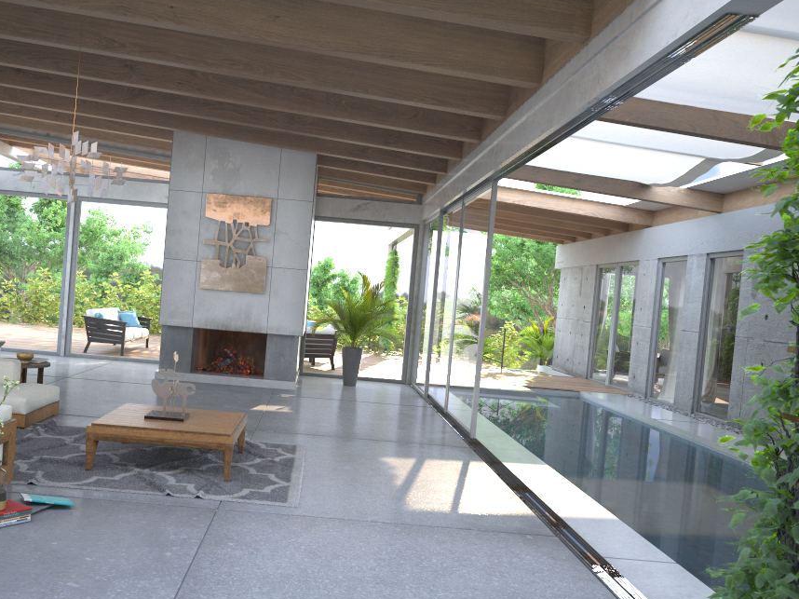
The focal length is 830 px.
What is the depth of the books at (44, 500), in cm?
495.3
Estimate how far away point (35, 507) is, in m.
4.848
